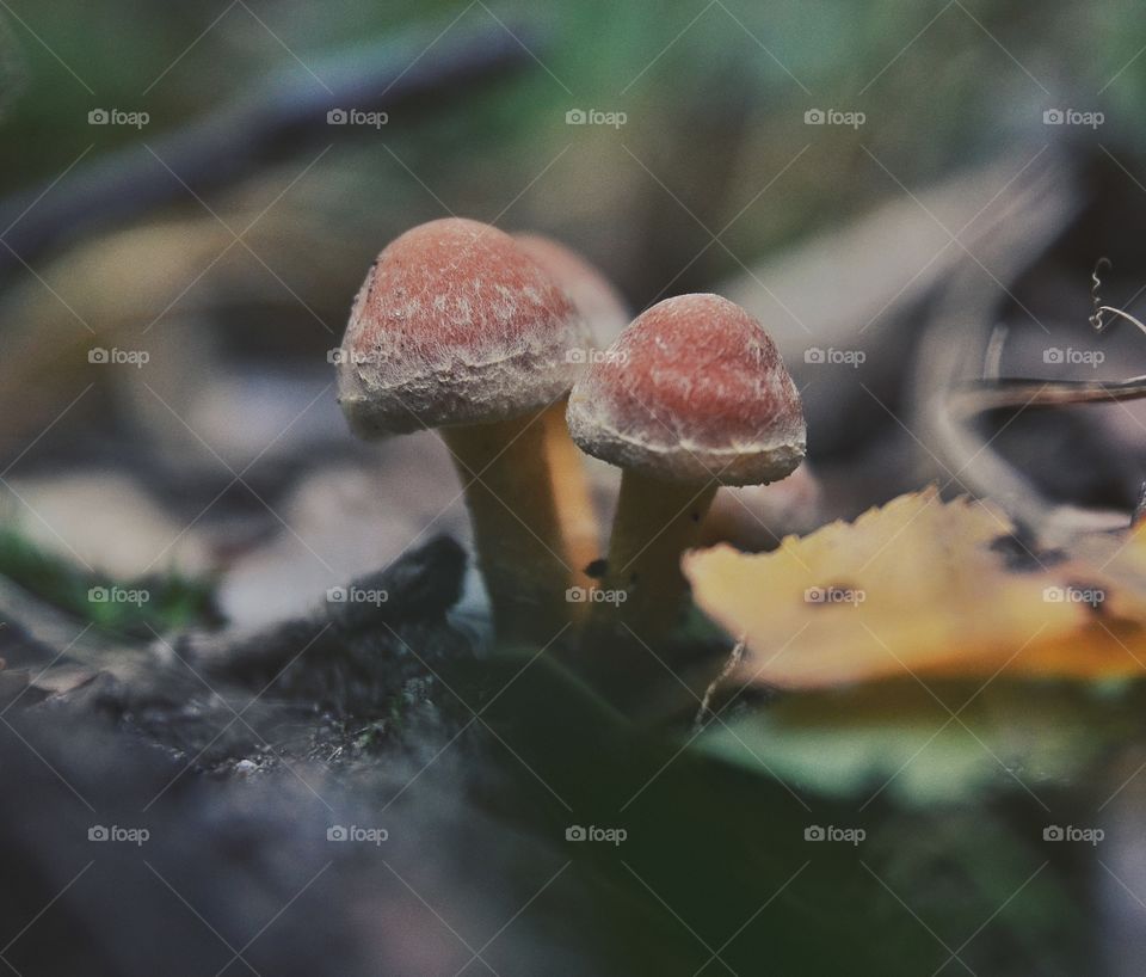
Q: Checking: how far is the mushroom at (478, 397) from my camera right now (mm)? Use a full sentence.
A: The z-distance from the camera to the mushroom at (478, 397) is 112 millimetres.
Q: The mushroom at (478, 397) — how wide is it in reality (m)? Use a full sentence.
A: The estimated width of the mushroom at (478, 397) is 0.026 metres.
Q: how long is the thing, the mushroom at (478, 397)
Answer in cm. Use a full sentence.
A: Tip to tip, the mushroom at (478, 397) measures about 4.8 centimetres.
